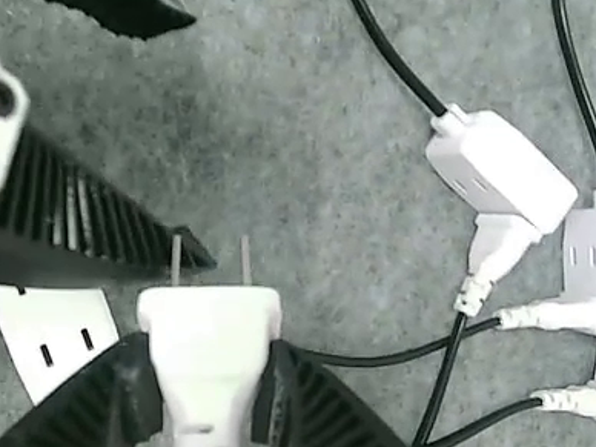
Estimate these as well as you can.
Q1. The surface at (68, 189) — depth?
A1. That's 10.8 cm.

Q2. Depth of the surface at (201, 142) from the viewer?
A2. Somewhere near 22.8 cm.

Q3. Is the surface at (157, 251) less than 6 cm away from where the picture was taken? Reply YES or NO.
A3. NO

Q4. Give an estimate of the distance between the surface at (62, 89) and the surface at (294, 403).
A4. Somewhere around 14.2 cm.

